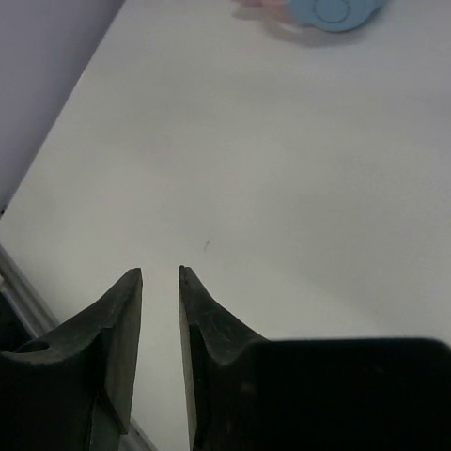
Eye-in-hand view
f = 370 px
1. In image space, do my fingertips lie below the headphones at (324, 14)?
yes
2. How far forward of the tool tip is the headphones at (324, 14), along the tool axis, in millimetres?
289 millimetres
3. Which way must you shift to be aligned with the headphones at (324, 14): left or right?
right
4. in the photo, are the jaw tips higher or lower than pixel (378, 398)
higher
